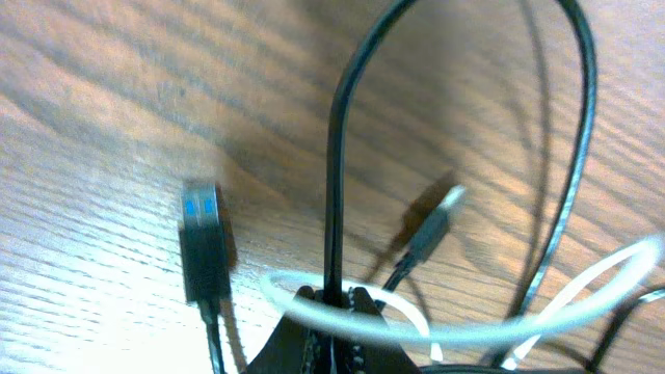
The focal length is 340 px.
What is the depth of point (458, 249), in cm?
15.2
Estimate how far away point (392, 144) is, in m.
0.141
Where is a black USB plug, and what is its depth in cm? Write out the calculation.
Pixel: (202, 232)
Opposite edges: (184, 280), (229, 276)
Apparent size = sqrt((229 - 184)**2 + (280 - 276)**2) = 45 px
True size ~ 1.6 cm
Distance = focal length * true size / apparent size = 340 * 1.6 / 45 = 12.1 cm
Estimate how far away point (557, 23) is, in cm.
15.7
